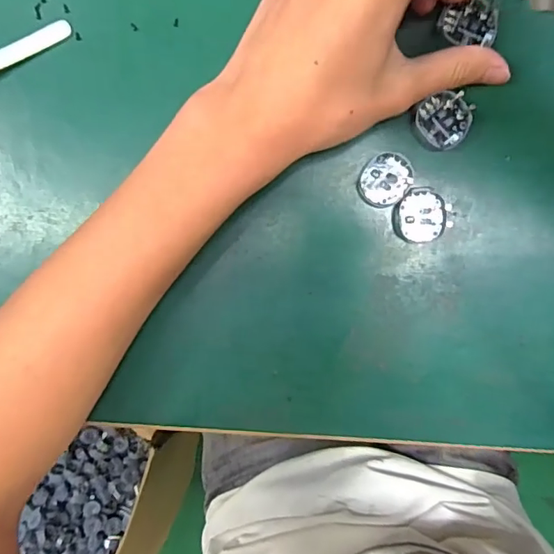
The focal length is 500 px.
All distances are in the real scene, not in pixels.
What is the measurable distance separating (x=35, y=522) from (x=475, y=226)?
840 mm

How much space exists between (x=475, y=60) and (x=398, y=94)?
0.147 ft

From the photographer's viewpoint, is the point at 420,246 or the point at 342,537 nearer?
the point at 420,246

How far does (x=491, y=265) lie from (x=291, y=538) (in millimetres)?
299

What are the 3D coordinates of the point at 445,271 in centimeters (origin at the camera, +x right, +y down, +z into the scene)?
(9.0, -0.3, 26.5)

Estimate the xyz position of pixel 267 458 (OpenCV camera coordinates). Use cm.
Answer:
(-0.9, 17.7, 48.4)

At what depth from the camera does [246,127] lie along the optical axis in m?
0.22

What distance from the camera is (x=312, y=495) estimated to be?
1.416 feet

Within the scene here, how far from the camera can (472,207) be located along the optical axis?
262 millimetres

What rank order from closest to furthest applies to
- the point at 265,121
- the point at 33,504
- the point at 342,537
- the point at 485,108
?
the point at 265,121, the point at 485,108, the point at 342,537, the point at 33,504

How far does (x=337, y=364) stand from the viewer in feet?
0.90

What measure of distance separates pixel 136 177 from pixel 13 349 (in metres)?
0.10

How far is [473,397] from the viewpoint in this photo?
0.893ft

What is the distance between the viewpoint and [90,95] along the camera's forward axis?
0.893ft

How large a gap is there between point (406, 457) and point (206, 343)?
0.25 meters

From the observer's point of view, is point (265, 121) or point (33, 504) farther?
point (33, 504)

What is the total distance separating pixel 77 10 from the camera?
0.27 m

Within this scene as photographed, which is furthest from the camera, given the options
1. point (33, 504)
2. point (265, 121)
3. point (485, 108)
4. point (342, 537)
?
point (33, 504)

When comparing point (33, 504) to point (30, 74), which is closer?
point (30, 74)

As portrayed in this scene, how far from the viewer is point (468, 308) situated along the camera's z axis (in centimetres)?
26.6

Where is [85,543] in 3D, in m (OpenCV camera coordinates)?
(-0.324, 0.452, 0.841)

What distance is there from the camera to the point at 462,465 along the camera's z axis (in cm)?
43.3

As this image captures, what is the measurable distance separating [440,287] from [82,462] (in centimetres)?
76.8
